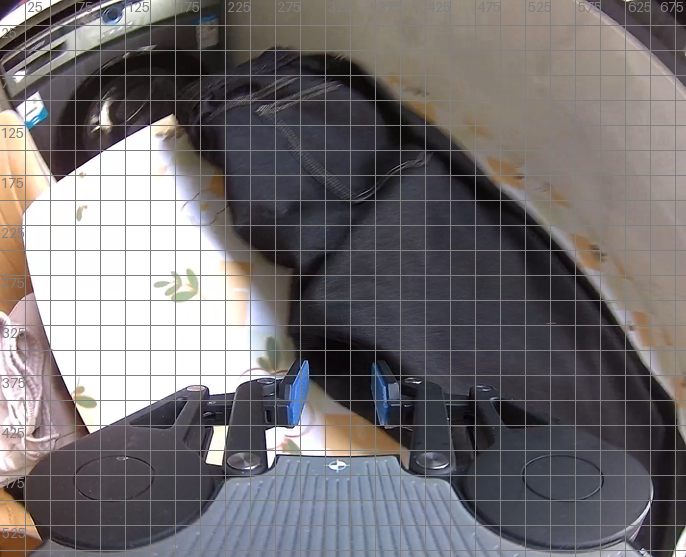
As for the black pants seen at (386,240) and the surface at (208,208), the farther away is the surface at (208,208).
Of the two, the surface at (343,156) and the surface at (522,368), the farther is the surface at (343,156).
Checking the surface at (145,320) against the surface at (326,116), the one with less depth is the surface at (145,320).
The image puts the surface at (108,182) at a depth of twenty-nine centimetres.
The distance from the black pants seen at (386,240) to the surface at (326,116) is eighteen centimetres.
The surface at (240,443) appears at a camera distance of seven centimetres.
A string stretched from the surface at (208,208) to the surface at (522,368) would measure thirty-three centimetres.
